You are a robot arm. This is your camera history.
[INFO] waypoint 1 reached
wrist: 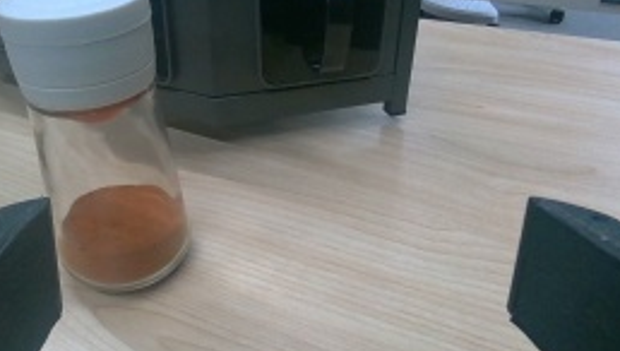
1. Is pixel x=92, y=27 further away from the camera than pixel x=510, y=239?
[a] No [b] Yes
a
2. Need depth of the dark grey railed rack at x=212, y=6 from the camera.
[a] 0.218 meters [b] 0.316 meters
b
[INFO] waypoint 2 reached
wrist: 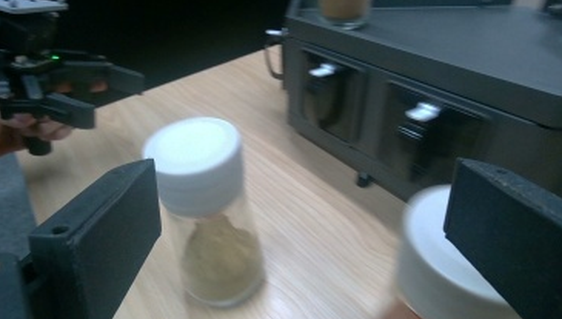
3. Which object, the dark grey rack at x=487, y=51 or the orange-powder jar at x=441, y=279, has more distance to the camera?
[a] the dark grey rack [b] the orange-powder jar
a
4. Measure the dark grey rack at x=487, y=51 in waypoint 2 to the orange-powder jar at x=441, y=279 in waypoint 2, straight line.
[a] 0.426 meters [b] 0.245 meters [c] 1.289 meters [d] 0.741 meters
b
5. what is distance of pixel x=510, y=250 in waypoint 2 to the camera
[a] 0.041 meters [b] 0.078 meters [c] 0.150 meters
b
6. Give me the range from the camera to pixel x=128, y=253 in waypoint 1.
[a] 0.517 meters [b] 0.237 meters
b
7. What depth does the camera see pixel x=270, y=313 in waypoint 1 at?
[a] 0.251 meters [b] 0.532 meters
a
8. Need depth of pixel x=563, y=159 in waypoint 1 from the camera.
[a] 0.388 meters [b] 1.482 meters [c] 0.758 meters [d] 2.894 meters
a
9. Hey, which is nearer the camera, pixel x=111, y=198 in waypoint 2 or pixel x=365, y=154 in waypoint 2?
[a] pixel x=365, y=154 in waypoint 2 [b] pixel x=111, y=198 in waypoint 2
b
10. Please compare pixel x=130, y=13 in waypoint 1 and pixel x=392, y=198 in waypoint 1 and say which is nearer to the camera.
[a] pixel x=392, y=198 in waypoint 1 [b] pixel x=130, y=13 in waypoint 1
b
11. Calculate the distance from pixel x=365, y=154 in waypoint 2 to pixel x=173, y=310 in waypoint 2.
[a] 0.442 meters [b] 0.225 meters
b
